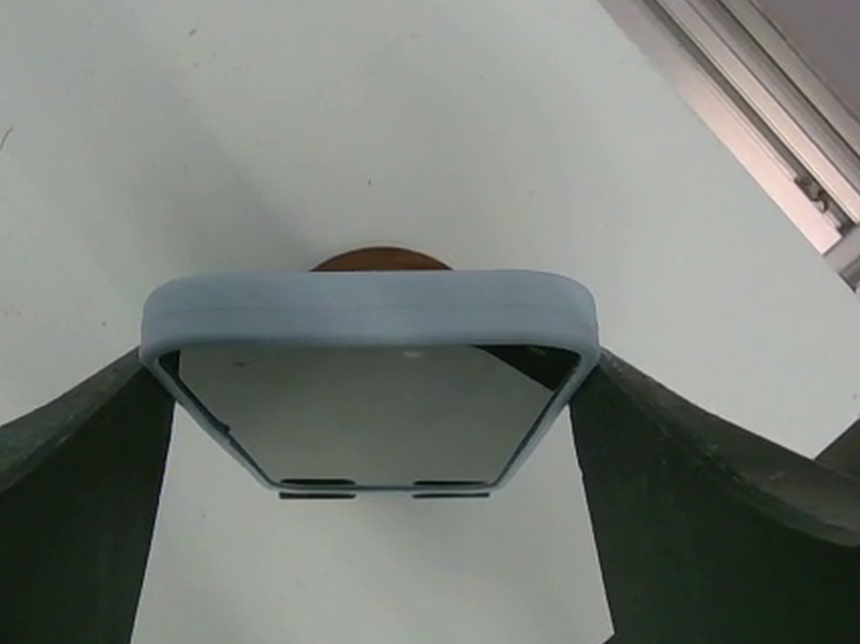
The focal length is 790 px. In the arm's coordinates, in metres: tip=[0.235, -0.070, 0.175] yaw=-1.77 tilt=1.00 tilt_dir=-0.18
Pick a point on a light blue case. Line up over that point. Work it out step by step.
Light blue case: at (361, 381)
Going straight down, the gripper lands at: (371, 364)
Gap right in the image ≈ -0.001 m
Gap up in the image ≈ -0.003 m
Image right, in the arm's axes = (cos(yaw), sin(yaw)) = (cos(-1.77), sin(-1.77)) = (-0.198, -0.980)
Image up, in the arm's axes = (-sin(yaw), cos(yaw)) = (0.980, -0.198)
Move = gap right · image right + gap up · image up = -0.001 · (-0.198, -0.980) + (-0.003) · (0.980, -0.198) = (-0.003, 0.002) m
Goal = tip + move = (0.235, -0.070) + (-0.003, 0.002) = (0.232, -0.068) m
Distance to move = √((-0.003)² + 0.002²) = 0.004 m
Lined up before the move (within 0.02 m)? 0.004 < 0.02, so yes
